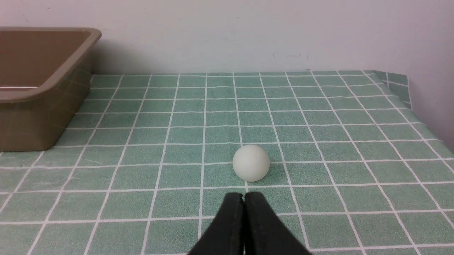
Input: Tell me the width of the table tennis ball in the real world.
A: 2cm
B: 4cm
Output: B
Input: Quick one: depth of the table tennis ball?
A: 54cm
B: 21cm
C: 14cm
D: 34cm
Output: D
